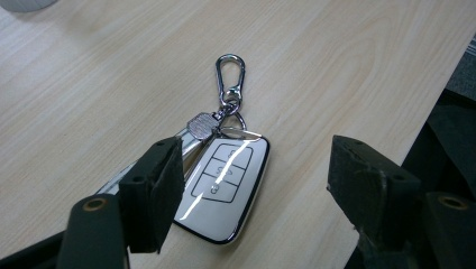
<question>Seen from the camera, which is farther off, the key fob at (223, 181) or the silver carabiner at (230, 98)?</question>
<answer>The silver carabiner, I'd say.</answer>
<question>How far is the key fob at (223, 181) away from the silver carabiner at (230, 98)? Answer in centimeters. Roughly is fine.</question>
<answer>Close to 6 centimeters.</answer>
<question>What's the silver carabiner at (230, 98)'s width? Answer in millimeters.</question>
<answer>18 millimeters</answer>
